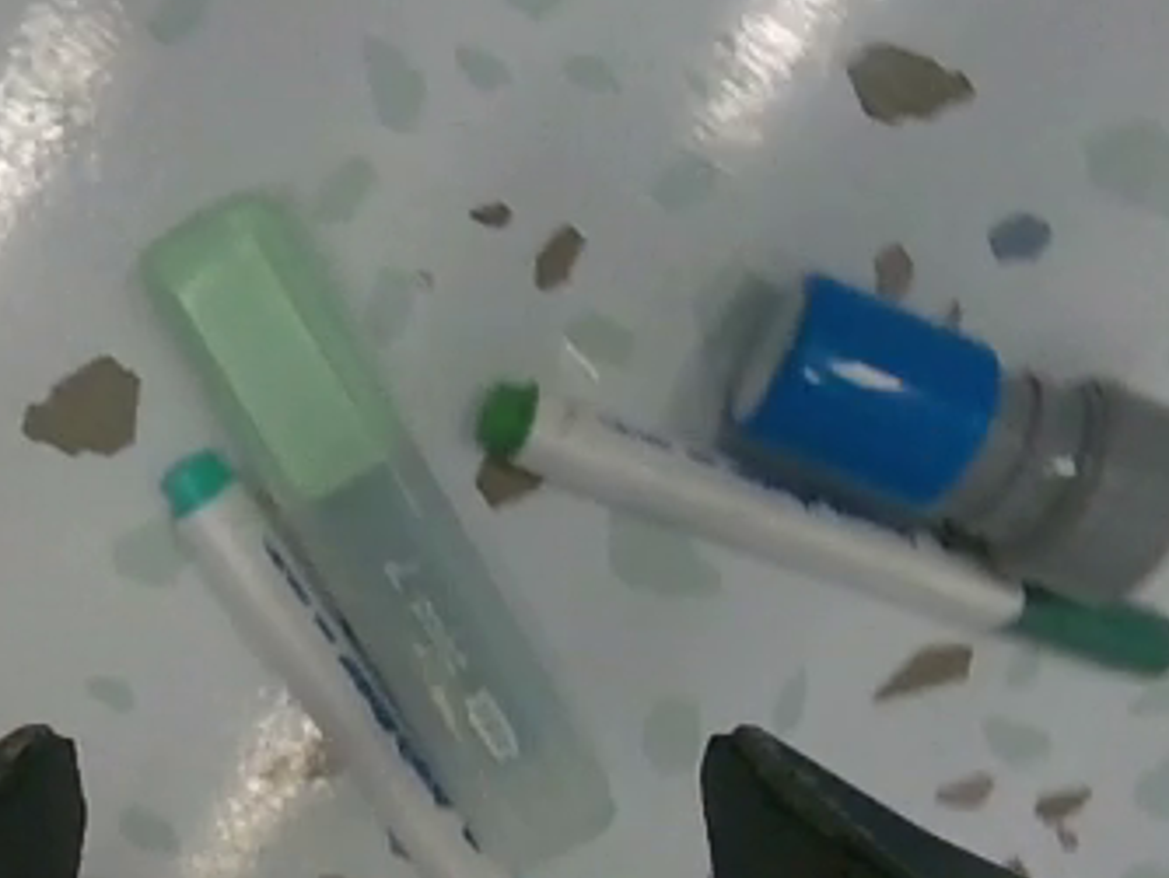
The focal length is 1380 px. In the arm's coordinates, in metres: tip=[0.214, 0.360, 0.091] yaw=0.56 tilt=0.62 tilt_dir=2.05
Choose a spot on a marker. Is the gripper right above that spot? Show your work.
Marker: pixel (288, 627)
Spot straight below the gripper: (366, 594)
Error right in the picture ~ -0.013 m
Error up in the picture ~ -0.009 m
Picture right, in the arm's axes = (cos(yaw), sin(yaw)) = (cos(0.56), sin(0.56)) = (0.847, 0.531)
Picture up, in the arm's axes = (-sin(yaw), cos(yaw)) = (-0.531, 0.847)
Move = error right * picture right + error up * picture up = -0.013 * (0.847, 0.531) + (-0.009) * (-0.531, 0.847) = (-0.006, -0.015) m
New position = tip + move = (0.214, 0.360) + (-0.006, -0.015) = (0.208, 0.345) m
Length of the move = sqrt((-0.006)**2 + (-0.015)**2) = 0.016 m
Lined up (within 0.02 m)? 0.016 < 0.02, so yes
